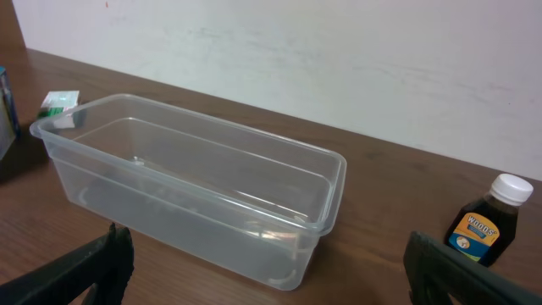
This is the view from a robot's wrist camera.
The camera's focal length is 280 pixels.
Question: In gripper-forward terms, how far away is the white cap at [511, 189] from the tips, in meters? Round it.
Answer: Around 0.16 metres to go.

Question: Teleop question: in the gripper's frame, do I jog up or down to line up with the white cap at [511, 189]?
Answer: Go down.

